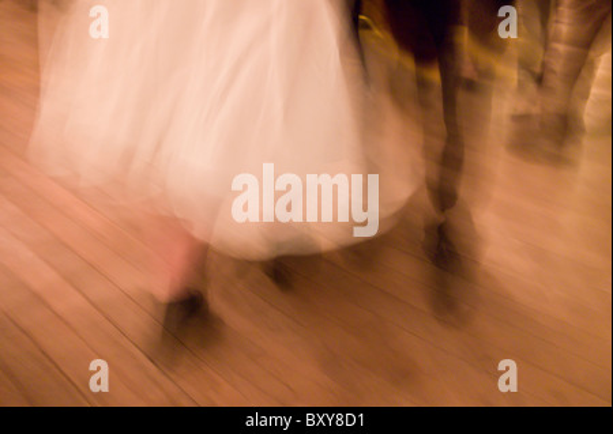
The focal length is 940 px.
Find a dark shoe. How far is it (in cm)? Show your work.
Pixel: (183, 310)
Endpoints: (164, 327), (200, 294)
Size in pixels = sqrt((200 - 164)^2 + (327 - 294)^2) = 49 px
True size: about 12.0 cm
Depth = focal length * true size / size in pixels = 940 * 12.0 / 49 = 230.2 cm
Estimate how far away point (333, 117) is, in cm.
224.9
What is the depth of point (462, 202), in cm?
270.8
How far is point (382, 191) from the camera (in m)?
2.762
